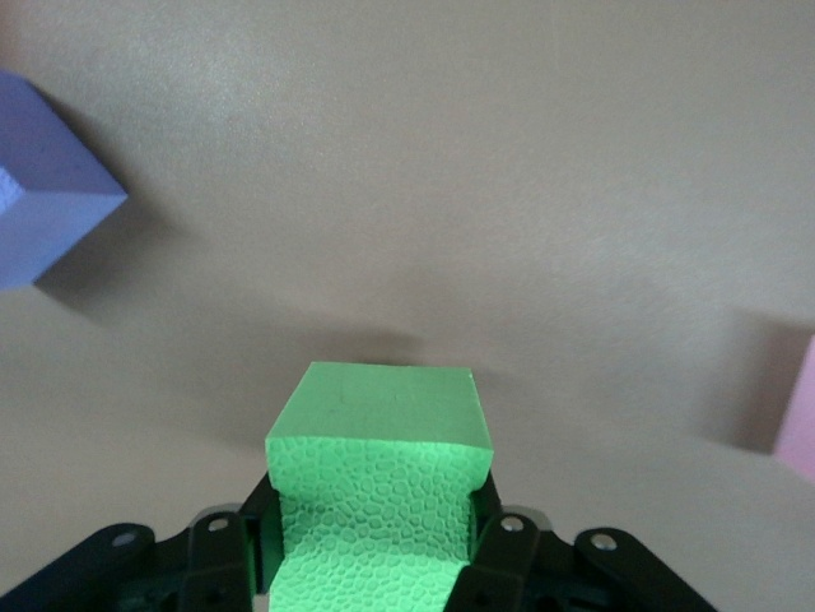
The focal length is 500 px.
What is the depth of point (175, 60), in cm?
19.6
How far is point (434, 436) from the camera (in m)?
0.132
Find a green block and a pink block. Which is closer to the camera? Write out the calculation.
Green block: pixel (380, 449), depth ≈ 12.8 cm
Pink block: pixel (796, 439), depth ≈ 22.6 cm
Comparison: 12.8 < 22.6
Closer to the camera: green block
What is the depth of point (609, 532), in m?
0.108
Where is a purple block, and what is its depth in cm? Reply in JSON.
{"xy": [57, 191], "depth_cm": 16.2}
